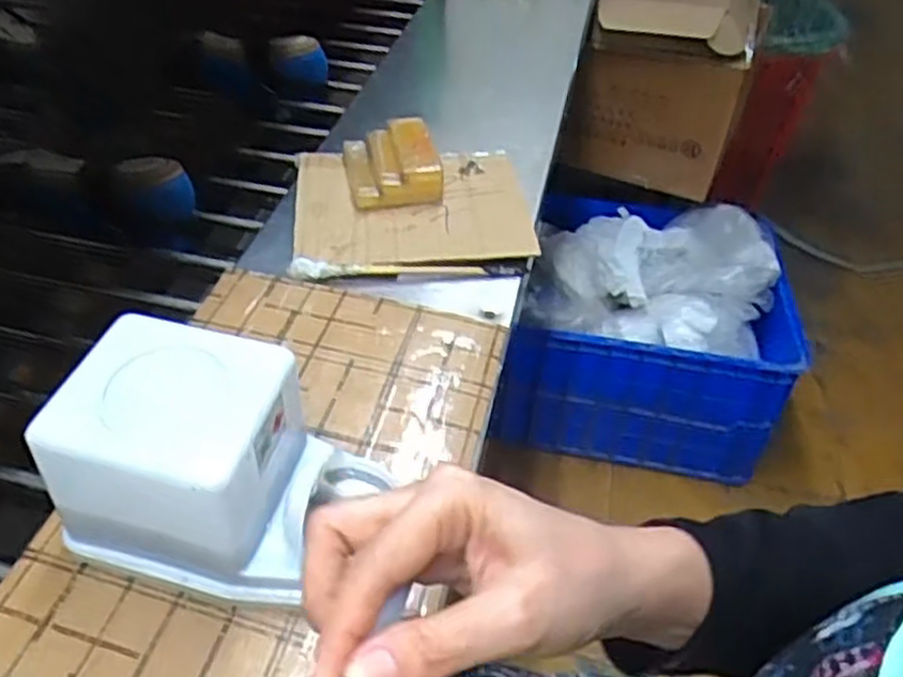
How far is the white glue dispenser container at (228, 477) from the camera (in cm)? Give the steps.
Edges: (64, 381), (388, 480)
Real size ≈ 18.4 cm
Size in the image = sqrt((388 - 64)^2 + (480 - 381)^2) = 339 px
Focal length ≈ 760 px
Distance = focal length * real size / size in the image = 760 * 18.4 / 339 = 41.3 cm
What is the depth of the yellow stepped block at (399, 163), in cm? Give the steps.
Edges: (343, 163), (442, 163)
Real size ≈ 9.2 cm
Size in the image = 442 - 343 = 99 px
Distance = focal length * real size / size in the image = 760 * 9.2 / 99 = 70.6 cm
